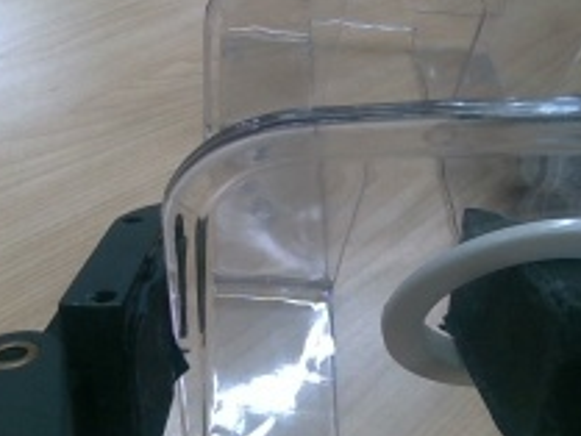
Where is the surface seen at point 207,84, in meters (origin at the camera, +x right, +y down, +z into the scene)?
(-0.039, -0.061, 0.283)

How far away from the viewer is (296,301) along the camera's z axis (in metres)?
0.218

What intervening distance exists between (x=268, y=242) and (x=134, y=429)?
0.155 metres

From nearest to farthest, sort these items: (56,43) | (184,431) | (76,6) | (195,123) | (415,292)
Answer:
1. (415,292)
2. (184,431)
3. (195,123)
4. (56,43)
5. (76,6)

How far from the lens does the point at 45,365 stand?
7.0 centimetres

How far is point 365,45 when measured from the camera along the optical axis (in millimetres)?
323

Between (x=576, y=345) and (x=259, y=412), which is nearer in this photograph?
(x=576, y=345)

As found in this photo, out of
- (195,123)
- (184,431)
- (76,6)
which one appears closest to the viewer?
(184,431)

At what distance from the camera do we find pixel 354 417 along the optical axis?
0.627ft

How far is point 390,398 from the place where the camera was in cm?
19.6

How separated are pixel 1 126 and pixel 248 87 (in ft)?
0.369

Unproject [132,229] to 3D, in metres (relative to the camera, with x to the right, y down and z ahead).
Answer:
(-0.025, 0.002, 0.095)

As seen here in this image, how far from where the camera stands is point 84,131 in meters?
0.264

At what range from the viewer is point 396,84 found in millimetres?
304

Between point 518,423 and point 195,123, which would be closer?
point 518,423

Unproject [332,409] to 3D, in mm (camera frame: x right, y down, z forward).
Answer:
(14, 62, 192)

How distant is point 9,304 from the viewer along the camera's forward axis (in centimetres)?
20.6

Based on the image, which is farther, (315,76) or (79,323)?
(315,76)

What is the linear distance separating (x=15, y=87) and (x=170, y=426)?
0.593ft

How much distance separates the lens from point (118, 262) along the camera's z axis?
85mm
